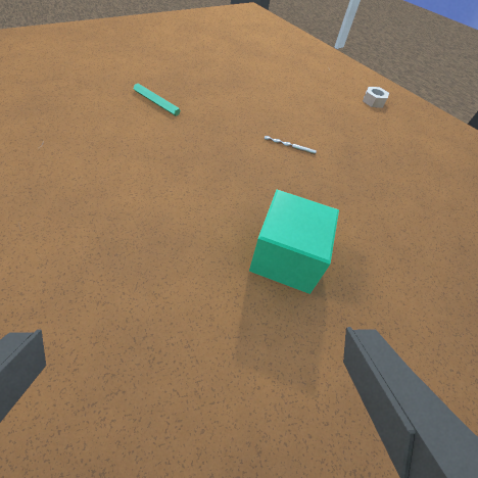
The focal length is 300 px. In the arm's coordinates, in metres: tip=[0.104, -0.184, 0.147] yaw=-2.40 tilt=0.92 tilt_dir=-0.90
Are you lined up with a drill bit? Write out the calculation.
Drill bit: at (290, 145)
Where the gripper would land if it went straight down: (195, 399)
Offset right in the image ~ 0.078 m
Offset up in the image ~ 0.212 m
Image right, in the arm's axes = (cos(yaw), sin(yaw)) = (cos(-2.40), sin(-2.40)) = (-0.737, -0.675)
Image up, in the arm's axes = (-sin(yaw), cos(yaw)) = (0.675, -0.737)
Move = offset right * image right + offset up * image up = 0.078 * (-0.737, -0.675) + 0.212 * (0.675, -0.737) = (0.086, -0.209) m
Goal = tip + move = (0.104, -0.184) + (0.086, -0.209) = (0.190, -0.393) m
Length of the move = sqrt(0.086**2 + (-0.209)**2) = 0.226 m
Lined up (within 0.02 m)? 0.226 >= 0.02, so no
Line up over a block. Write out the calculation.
Block: at (295, 241)
Where the gripper would land if it went straight down: (195, 399)
Offset right in the image ~ 0.052 m
Offset up in the image ~ 0.072 m
Image right, in the arm's axes = (cos(yaw), sin(yaw)) = (cos(-2.40), sin(-2.40)) = (-0.737, -0.675)
Image up, in the arm's axes = (-sin(yaw), cos(yaw)) = (0.675, -0.737)
Move = offset right * image right + offset up * image up = 0.052 * (-0.737, -0.675) + 0.072 * (0.675, -0.737) = (0.010, -0.088) m
Goal = tip + move = (0.104, -0.184) + (0.010, -0.088) = (0.114, -0.272) m
Length of the move = sqrt(0.010**2 + (-0.088)**2) = 0.089 m
Lined up to begin with (within 0.02 m)? 0.089 >= 0.02, so no
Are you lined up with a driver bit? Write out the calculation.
Driver bit: at (156, 99)
Where the gripper would land if it went straight down: (195, 399)
Offset right in the image ~ -0.061 m
Offset up in the image ~ 0.268 m
Image right, in the arm's axes = (cos(yaw), sin(yaw)) = (cos(-2.40), sin(-2.40)) = (-0.737, -0.675)
Image up, in the arm's axes = (-sin(yaw), cos(yaw)) = (0.675, -0.737)
Move = offset right * image right + offset up * image up = -0.061 * (-0.737, -0.675) + 0.268 * (0.675, -0.737) = (0.226, -0.156) m
Goal = tip + move = (0.104, -0.184) + (0.226, -0.156) = (0.330, -0.340) m
Length of the move = sqrt(0.226**2 + (-0.156)**2) = 0.275 m
Lined up (within 0.02 m)? 0.275 >= 0.02, so no
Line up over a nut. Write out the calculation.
Nut: at (375, 99)
Where the gripper would land if it went straight down: (195, 399)
Offset right in the image ~ 0.193 m
Offset up in the image ~ 0.302 m
Image right, in the arm's axes = (cos(yaw), sin(yaw)) = (cos(-2.40), sin(-2.40)) = (-0.737, -0.675)
Image up, in the arm's axes = (-sin(yaw), cos(yaw)) = (0.675, -0.737)
Move = offset right * image right + offset up * image up = 0.193 * (-0.737, -0.675) + 0.302 * (0.675, -0.737) = (0.062, -0.353) m
Goal = tip + move = (0.104, -0.184) + (0.062, -0.353) = (0.166, -0.537) m
Length of the move = sqrt(0.062**2 + (-0.353)**2) = 0.358 m
Lined up to begin with (within 0.02 m)? 0.358 >= 0.02, so no
